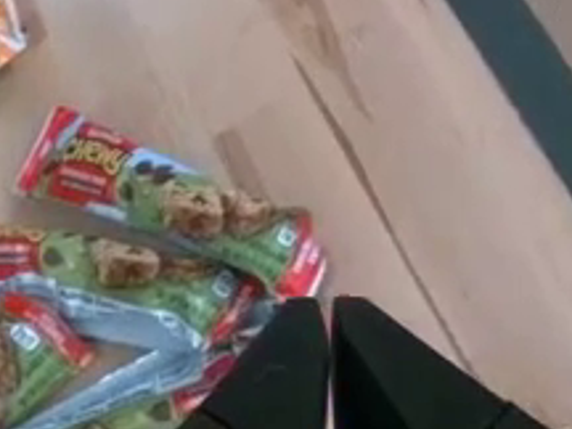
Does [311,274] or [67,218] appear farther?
[67,218]

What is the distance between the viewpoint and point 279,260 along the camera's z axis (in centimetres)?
30.3

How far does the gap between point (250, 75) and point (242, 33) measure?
19 mm

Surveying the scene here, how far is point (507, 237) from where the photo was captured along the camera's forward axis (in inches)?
12.19

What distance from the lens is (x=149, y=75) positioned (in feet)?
1.167

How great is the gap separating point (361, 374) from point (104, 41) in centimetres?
30.4

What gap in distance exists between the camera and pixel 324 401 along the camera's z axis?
0.079 metres

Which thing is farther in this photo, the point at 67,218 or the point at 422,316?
the point at 67,218

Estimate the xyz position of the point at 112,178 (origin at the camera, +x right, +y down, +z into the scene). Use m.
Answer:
(-0.066, -0.014, 0.327)

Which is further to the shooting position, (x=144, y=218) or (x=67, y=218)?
(x=67, y=218)

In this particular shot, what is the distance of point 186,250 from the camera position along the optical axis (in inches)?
12.66

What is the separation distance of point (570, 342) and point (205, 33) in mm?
185

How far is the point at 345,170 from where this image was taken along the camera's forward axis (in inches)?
12.90

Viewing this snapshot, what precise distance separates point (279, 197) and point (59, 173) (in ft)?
0.287

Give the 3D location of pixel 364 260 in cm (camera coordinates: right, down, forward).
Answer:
(2.8, 1.7, 31.8)

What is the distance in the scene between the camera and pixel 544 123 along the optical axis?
316mm

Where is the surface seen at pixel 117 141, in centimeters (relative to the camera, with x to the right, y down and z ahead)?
(-6.6, -2.9, 33.7)

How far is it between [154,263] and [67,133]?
0.242ft

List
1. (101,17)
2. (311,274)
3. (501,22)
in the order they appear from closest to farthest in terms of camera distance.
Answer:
(311,274)
(501,22)
(101,17)

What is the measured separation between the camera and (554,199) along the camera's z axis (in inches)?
12.16

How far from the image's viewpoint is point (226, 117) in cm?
34.3

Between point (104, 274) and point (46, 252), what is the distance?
27 millimetres

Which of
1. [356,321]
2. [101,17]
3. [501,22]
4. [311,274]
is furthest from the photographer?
[101,17]
